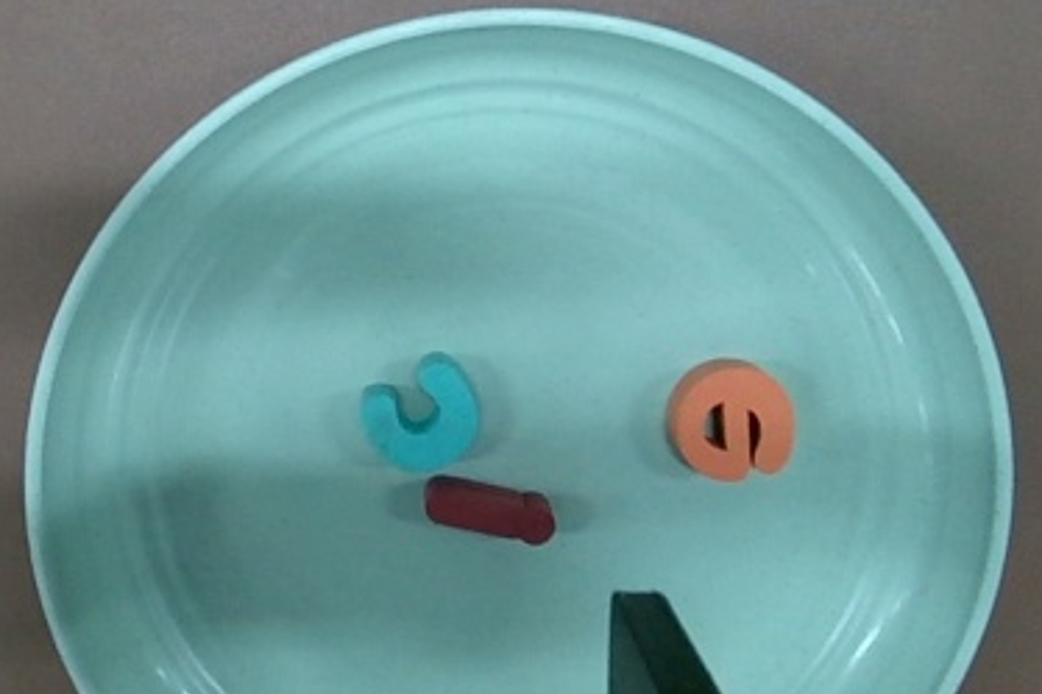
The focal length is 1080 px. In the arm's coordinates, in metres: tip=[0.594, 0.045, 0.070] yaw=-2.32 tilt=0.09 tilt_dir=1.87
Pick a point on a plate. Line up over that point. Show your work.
Plate: at (586, 207)
Going straight down, the gripper lands at: (330, 434)
Gap right in the image ≈ 0.056 m
Gap up in the image ≈ 0.049 m
Image right, in the arm's axes = (cos(yaw), sin(yaw)) = (cos(-2.32), sin(-2.32)) = (-0.681, -0.732)
Image up, in the arm's axes = (-sin(yaw), cos(yaw)) = (0.732, -0.681)
Move = gap right × image right + gap up × image up = 0.056 × (-0.681, -0.732) + 0.049 × (0.732, -0.681) = (-0.002, -0.074) m
New position = tip + move = (0.594, 0.045) + (-0.002, -0.074) = (0.592, -0.029) m
Length of the move = √((-0.002)² + (-0.074)²) = 0.074 m
Lined up already (within 0.02 m)? 0.074 ≥ 0.02, so no
